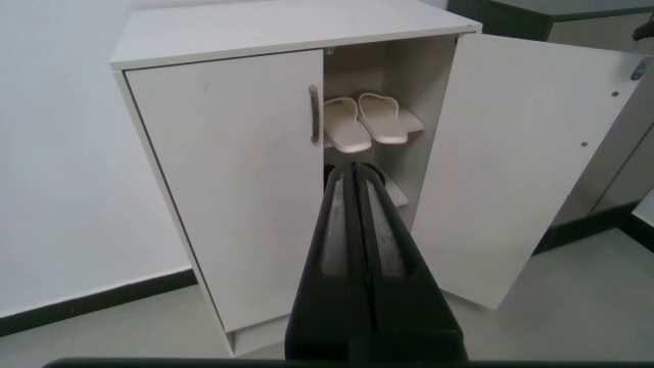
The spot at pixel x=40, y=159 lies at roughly 58.2 centimeters from the camera.
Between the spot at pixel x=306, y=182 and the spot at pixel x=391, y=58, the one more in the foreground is the spot at pixel x=306, y=182.
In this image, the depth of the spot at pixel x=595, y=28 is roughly 50.8 centimeters.
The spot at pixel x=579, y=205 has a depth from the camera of 87.5 centimeters.
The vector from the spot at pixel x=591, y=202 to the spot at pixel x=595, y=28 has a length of 56.8 centimeters.
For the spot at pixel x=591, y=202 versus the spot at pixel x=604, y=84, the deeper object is the spot at pixel x=591, y=202.
